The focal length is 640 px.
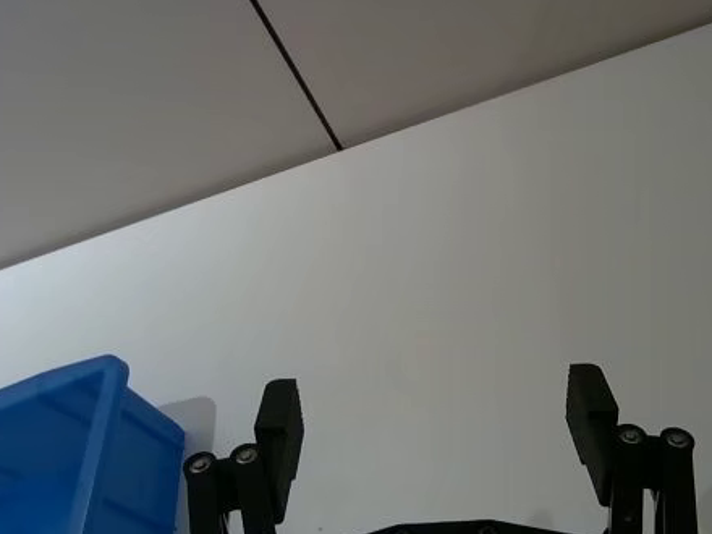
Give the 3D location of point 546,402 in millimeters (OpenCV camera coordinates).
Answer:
(94, 66, 310)

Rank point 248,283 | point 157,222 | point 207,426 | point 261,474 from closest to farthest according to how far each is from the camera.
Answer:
point 261,474 < point 207,426 < point 248,283 < point 157,222

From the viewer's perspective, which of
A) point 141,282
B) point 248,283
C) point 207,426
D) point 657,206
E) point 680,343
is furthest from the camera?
point 141,282

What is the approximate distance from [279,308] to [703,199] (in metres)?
0.268

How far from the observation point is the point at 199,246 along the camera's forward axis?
508mm

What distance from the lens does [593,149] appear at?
39.7cm

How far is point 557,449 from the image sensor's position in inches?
11.56

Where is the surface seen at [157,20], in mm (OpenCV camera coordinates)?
(-134, -168, 436)

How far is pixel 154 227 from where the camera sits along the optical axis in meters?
0.549

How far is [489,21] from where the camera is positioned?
1.425ft

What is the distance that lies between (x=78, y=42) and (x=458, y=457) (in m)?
0.373

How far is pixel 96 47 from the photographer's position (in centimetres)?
45.1

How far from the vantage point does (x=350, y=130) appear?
1.661 feet

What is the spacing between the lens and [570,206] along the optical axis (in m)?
0.376

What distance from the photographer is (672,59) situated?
0.416 metres

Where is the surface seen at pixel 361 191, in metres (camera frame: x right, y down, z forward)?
(0.005, -0.055, 0.467)

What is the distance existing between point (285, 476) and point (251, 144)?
15.66 inches

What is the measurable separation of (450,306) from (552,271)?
0.062 m

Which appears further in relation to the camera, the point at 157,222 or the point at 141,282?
the point at 157,222

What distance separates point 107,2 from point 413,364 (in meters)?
0.310

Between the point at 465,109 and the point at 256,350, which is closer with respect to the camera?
the point at 256,350

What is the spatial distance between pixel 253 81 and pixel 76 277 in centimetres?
22.6

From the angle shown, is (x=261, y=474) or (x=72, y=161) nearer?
(x=261, y=474)
